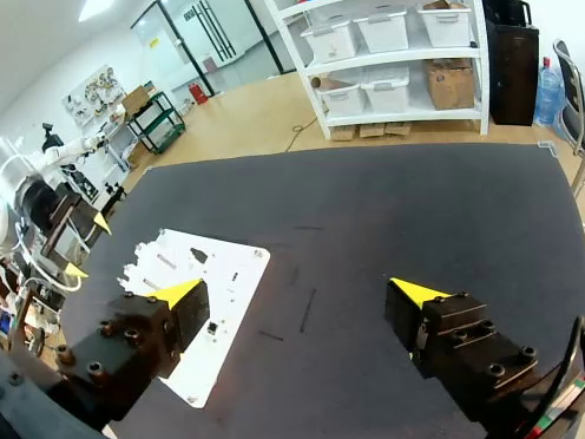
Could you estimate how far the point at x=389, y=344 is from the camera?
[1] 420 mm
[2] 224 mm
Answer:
2
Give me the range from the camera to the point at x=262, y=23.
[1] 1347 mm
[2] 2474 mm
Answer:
2
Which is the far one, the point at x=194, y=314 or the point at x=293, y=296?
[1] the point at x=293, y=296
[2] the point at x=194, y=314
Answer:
1
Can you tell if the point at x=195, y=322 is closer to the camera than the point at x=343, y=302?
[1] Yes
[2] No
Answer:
1
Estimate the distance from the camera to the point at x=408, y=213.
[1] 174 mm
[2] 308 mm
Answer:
2
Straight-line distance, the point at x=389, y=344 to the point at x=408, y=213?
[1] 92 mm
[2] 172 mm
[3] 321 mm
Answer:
2
